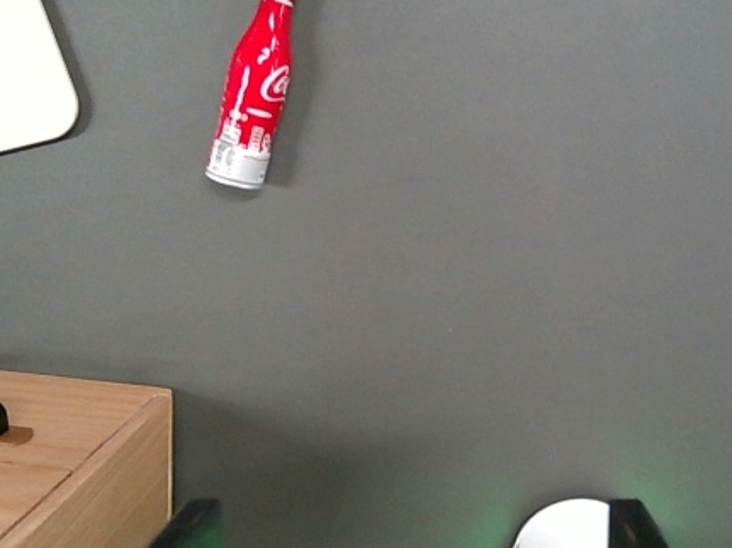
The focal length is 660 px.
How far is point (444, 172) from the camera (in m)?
0.633
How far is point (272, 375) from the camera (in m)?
0.679
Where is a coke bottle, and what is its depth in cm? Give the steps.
Pixel: (259, 78)
Edges: (227, 72), (287, 87)
Span in pixels = sqrt((287 - 227)^2 + (87 - 72)^2) = 62 px
Physical span ≈ 5.2 cm
Distance from the camera = focal length * physical span / span in pixels = 660 * 5.2 / 62 = 55.4 cm
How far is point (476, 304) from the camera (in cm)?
66.9
